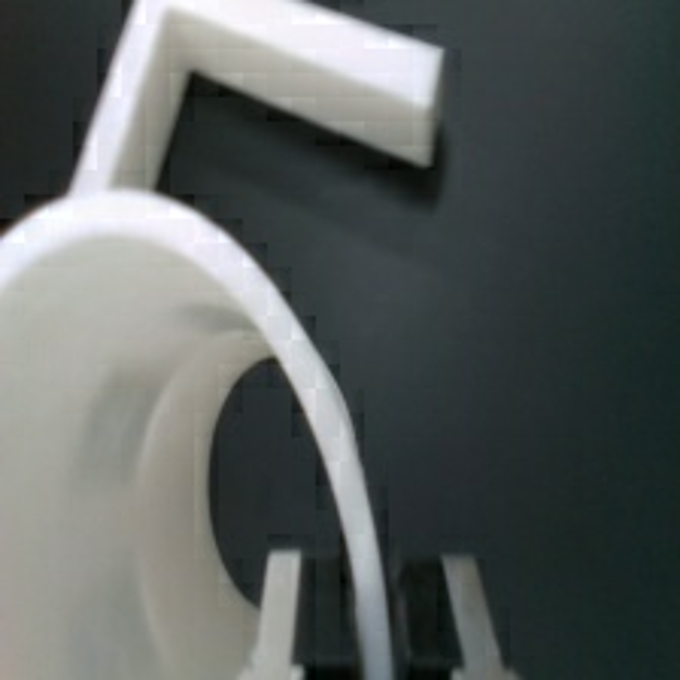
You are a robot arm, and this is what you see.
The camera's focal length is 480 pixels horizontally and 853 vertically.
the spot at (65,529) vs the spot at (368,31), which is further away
the spot at (368,31)
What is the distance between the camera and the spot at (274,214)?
272 millimeters
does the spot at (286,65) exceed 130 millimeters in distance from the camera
yes
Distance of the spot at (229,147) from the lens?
286 millimeters
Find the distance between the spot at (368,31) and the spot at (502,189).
85 millimeters
